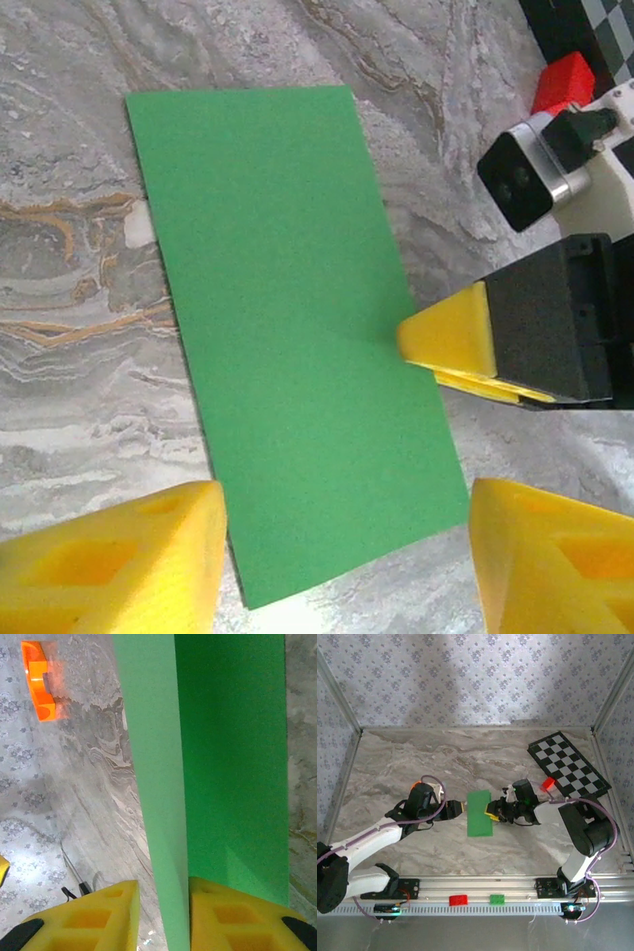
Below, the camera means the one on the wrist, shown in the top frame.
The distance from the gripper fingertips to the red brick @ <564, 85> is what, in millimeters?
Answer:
393
